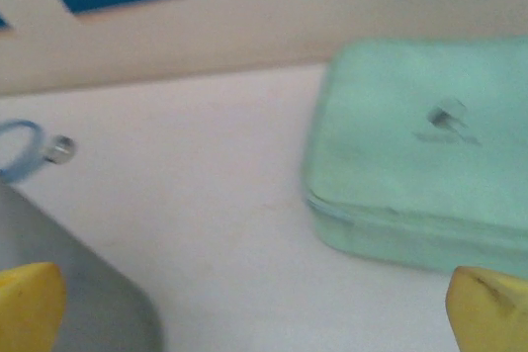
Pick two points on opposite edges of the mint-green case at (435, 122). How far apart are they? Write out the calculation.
Real size ≈ 23.7 cm
Endpoints: (435, 42), (435, 269)
Size in pixels = 269 - 42 = 227 px
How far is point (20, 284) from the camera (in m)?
0.08
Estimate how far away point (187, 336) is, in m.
0.40
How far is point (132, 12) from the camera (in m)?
0.58
